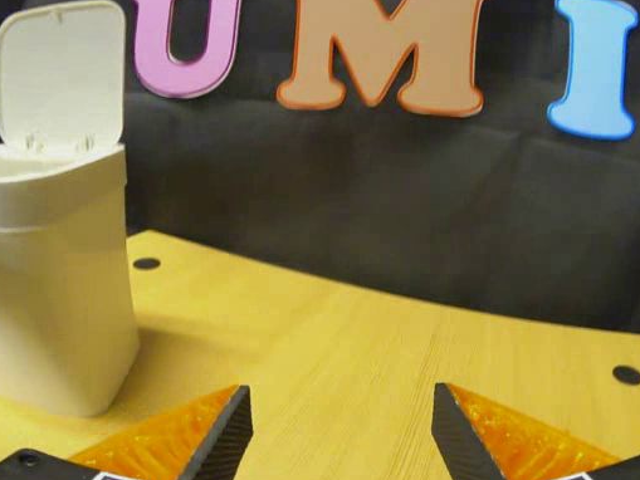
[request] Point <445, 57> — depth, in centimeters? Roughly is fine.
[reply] About 60 cm.
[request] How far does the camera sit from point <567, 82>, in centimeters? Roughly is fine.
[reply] About 55 cm.
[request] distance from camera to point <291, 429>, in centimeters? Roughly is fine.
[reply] About 38 cm.
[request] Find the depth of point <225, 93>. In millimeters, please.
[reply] About 745 mm.
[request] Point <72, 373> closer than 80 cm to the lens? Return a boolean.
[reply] True
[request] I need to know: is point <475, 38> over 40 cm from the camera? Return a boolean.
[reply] True
